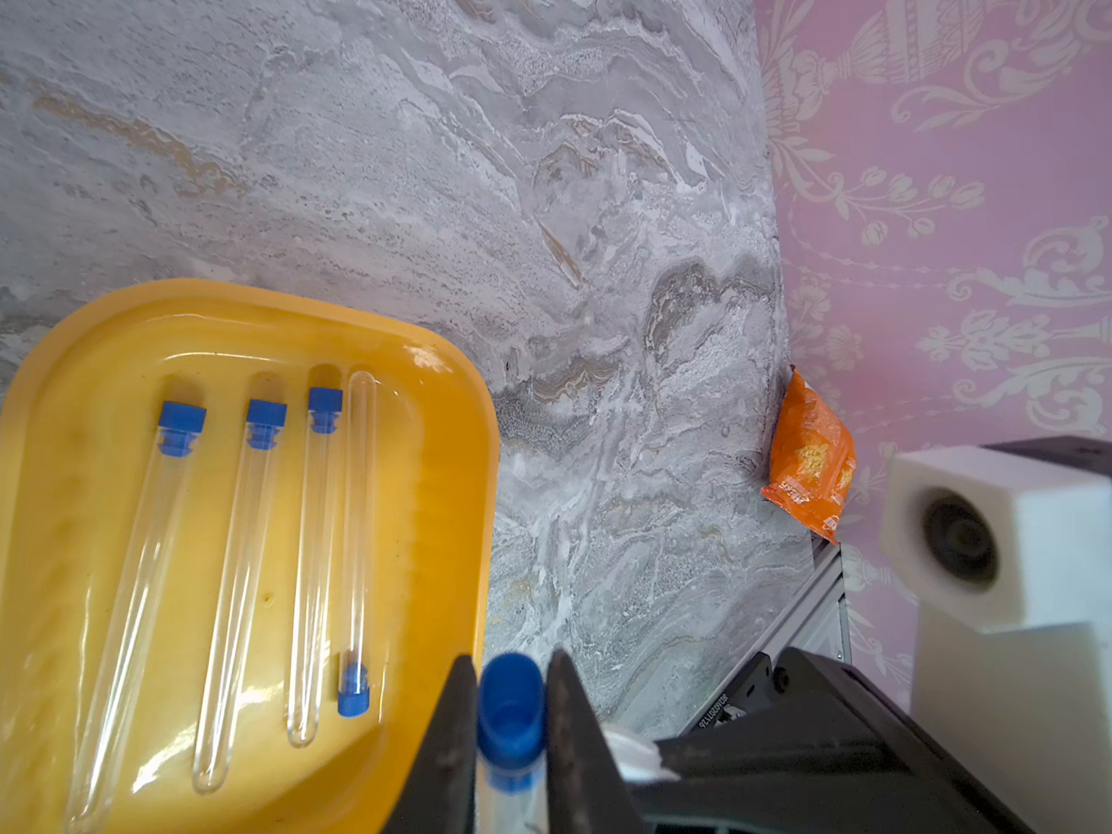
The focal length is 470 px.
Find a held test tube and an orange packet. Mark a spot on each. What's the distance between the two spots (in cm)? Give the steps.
Held test tube: at (510, 712), depth ≈ 8.6 cm
Orange packet: at (808, 463), depth ≈ 46.8 cm
Difference in the image plane ≈ 29.7 cm
Depth difference = 46.8 - 8.6 = 38.2 cm
Distance = sqrt(difference in the image plane^2 + depth difference^2) = sqrt(29.7^2 + 38.2^2) = 48.4 cm
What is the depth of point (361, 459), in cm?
24.2
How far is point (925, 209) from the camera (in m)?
0.468
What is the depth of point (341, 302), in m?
0.241
